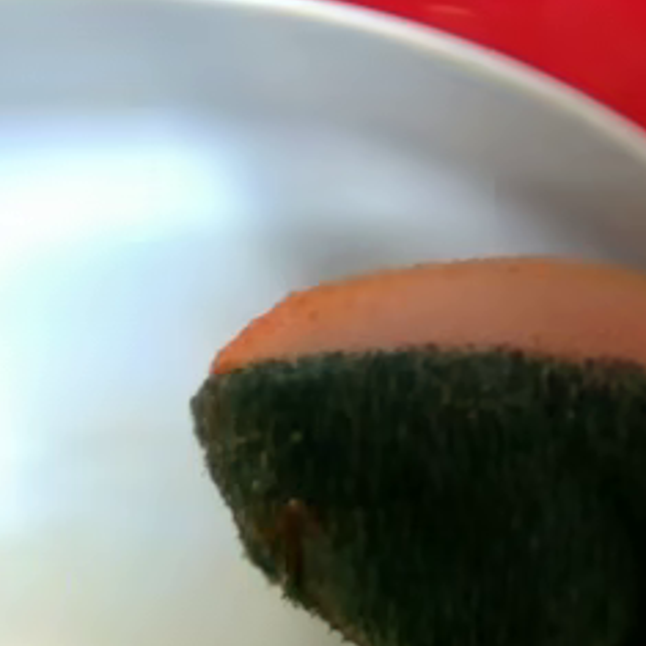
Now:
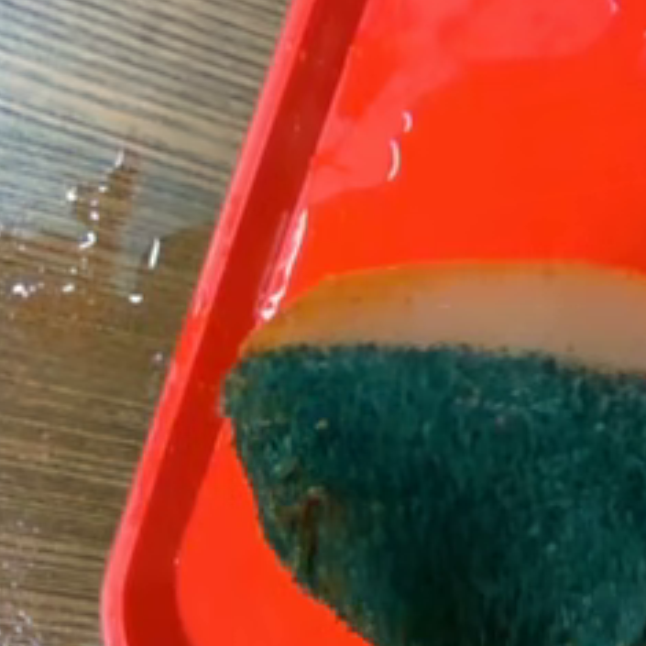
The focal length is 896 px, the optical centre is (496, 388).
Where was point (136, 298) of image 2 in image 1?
out of view
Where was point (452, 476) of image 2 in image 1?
moved
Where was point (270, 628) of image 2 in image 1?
out of view
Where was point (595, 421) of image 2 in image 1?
moved
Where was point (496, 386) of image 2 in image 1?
moved
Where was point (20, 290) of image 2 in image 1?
out of view
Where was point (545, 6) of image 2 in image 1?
out of view
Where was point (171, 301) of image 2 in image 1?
out of view
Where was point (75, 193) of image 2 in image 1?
out of view
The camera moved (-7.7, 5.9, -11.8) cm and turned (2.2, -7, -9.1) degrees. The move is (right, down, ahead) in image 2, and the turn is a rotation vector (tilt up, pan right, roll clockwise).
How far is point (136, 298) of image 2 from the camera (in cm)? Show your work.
In image 1: out of view, so can't triangulate
Depth by eye: about 19.3 cm
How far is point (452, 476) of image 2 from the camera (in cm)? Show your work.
In image 1: it moved, so can't triangulate
Depth by eye: about 7.4 cm
